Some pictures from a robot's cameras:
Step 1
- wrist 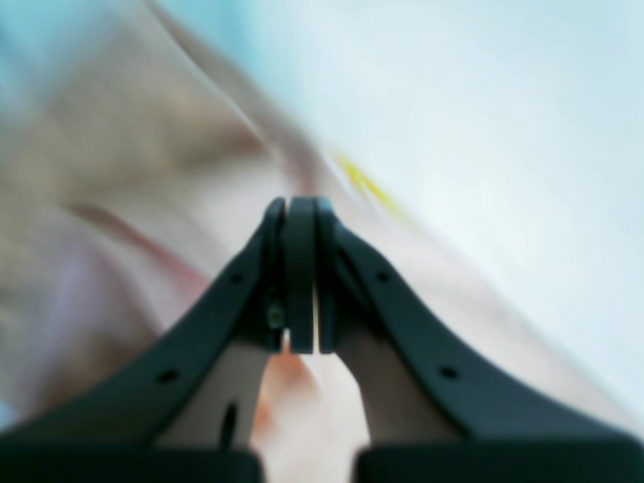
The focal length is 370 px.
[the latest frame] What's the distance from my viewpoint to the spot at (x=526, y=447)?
About 3.9 centimetres.
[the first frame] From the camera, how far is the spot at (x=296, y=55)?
About 20.8 centimetres.
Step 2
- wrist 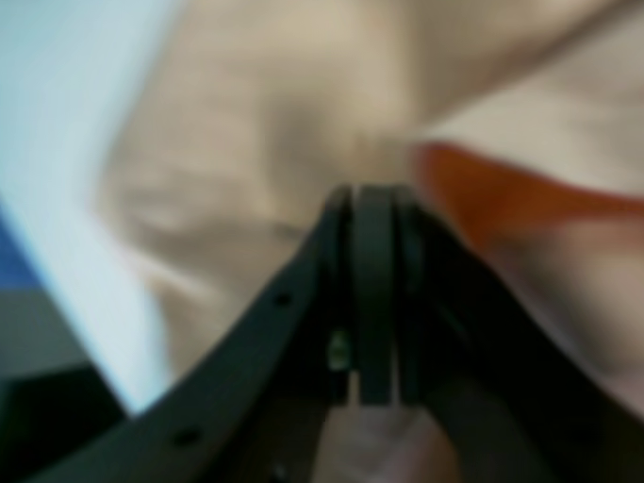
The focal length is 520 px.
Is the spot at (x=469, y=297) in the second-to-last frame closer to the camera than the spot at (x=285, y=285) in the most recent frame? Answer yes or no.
No.
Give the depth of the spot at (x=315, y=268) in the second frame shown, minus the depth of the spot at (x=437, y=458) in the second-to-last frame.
5.5 centimetres.
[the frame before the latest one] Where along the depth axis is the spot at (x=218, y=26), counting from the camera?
About 20.8 centimetres.
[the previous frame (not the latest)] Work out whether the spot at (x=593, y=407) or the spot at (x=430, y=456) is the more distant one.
The spot at (x=593, y=407).
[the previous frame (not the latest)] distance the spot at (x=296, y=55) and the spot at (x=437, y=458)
About 21.5 centimetres.
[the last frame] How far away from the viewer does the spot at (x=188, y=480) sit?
About 5.3 centimetres.
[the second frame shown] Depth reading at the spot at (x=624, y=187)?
About 12.3 centimetres.
